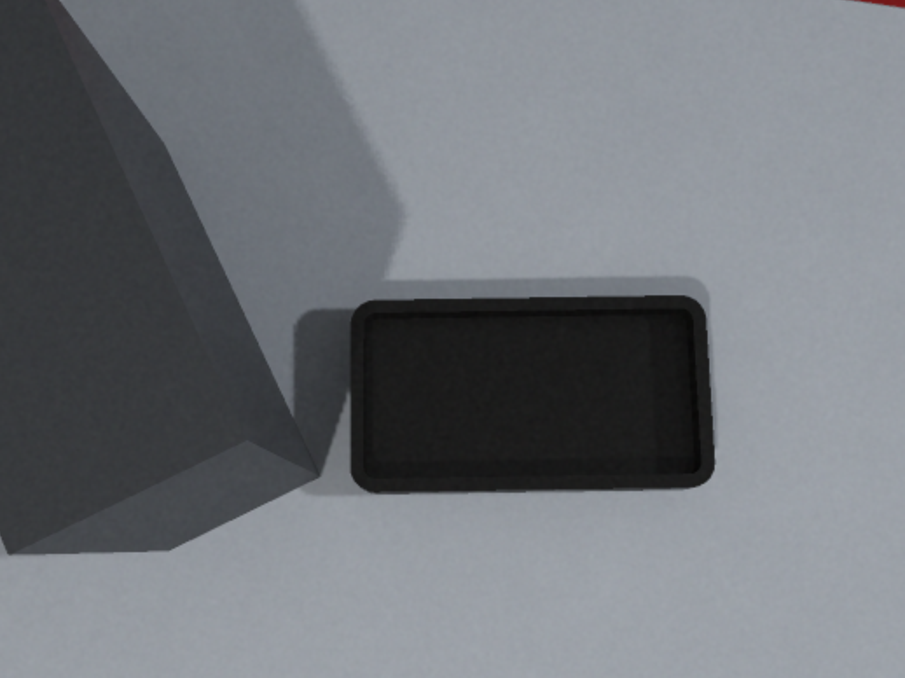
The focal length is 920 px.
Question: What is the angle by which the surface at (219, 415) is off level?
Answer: 0°

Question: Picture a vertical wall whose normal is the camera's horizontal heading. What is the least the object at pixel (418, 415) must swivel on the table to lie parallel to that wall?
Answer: 1°

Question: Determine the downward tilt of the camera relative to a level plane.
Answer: 77°

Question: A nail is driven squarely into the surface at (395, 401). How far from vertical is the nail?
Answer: 0°

